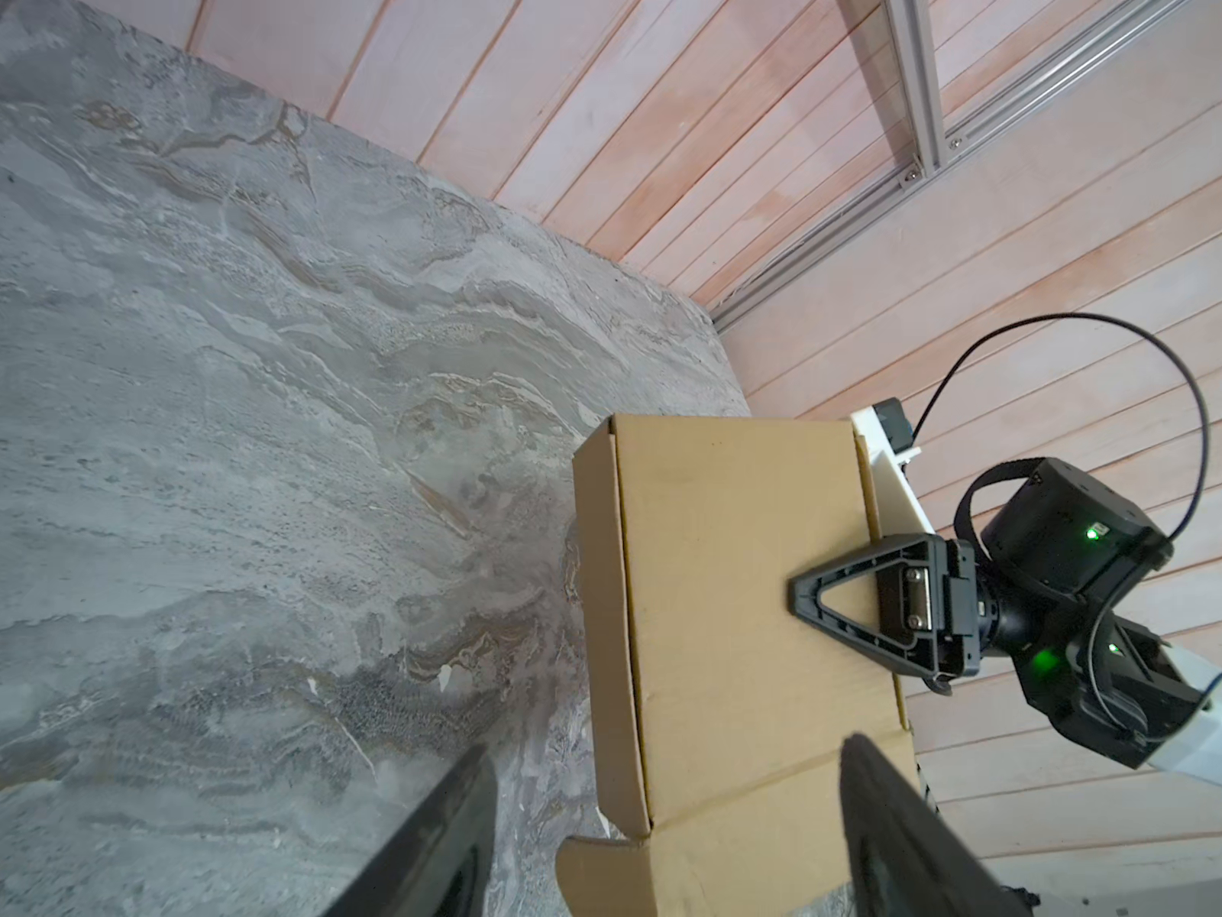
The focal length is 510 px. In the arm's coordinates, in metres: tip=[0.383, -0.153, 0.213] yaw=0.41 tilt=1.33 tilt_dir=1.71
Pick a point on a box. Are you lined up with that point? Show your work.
Box: pixel (715, 504)
Where the gripper would land if it went straight down: (268, 883)
Offset right in the picture ≈ 0.072 m
Offset up in the picture ≈ 0.119 m
Picture right, in the arm's axes = (cos(yaw), sin(yaw)) = (cos(0.41), sin(0.41)) = (0.917, 0.399)
Picture up, in the arm's axes = (-sin(yaw), cos(yaw)) = (-0.399, 0.917)
Move = offset right × picture right + offset up × picture up = 0.072 × (0.917, 0.399) + 0.119 × (-0.399, 0.917) = (0.019, 0.138) m
Target = tip + move = (0.383, -0.153) + (0.019, 0.138) = (0.402, -0.015) m
Distance to move = √(0.019² + 0.138²) = 0.139 m
Lined up (within 0.02 m)? 0.139 ≥ 0.02, so no
